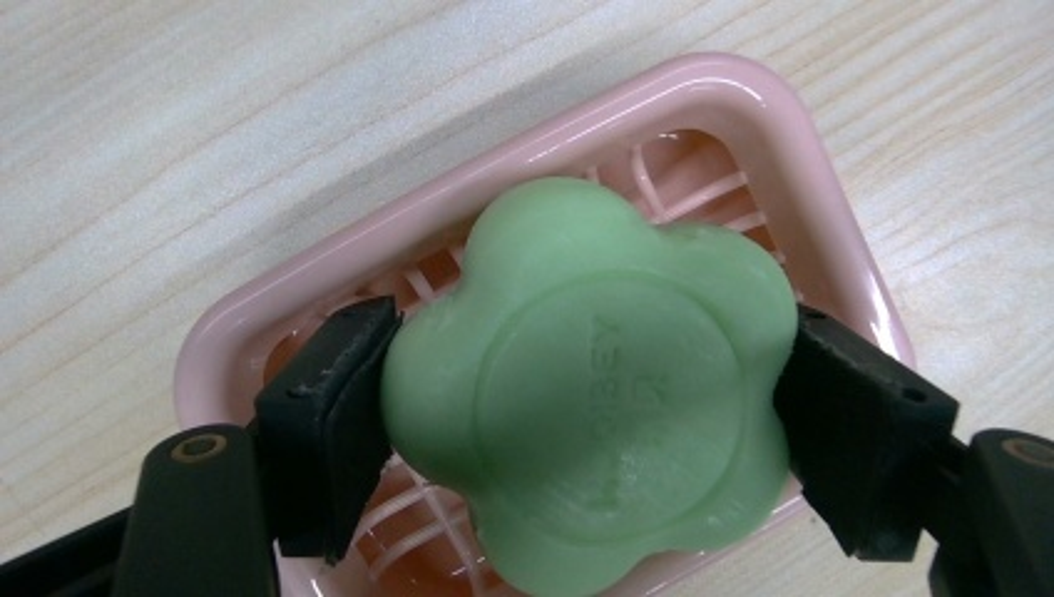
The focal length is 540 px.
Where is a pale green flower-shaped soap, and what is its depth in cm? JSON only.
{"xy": [580, 376], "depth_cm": 7.0}
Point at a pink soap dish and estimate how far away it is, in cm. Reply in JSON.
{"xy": [719, 128], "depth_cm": 10.3}
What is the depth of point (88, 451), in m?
0.123
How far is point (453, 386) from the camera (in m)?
0.070
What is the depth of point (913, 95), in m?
0.126
